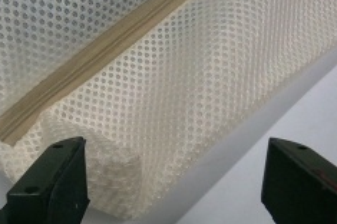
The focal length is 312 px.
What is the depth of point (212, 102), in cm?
15.3
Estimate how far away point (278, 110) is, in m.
0.18
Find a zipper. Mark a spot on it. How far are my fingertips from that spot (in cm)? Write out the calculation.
Where the fingertips would meet: pixel (174, 163), depth ≈ 11.2 cm
Zipper: pixel (94, 52), depth ≈ 16.8 cm
Ahead = object depth − fingertip depth = 16.8 − 11.2 = 5.6 cm
Right of the fingertips ≈ -3.8 cm
Down from the fingertips ≈ -5.6 cm
Total distance = √(ahead² + right² + down²) = √(5.6² + (-3.8)² + (-5.6)²) = 8.8 cm
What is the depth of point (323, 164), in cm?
8.1
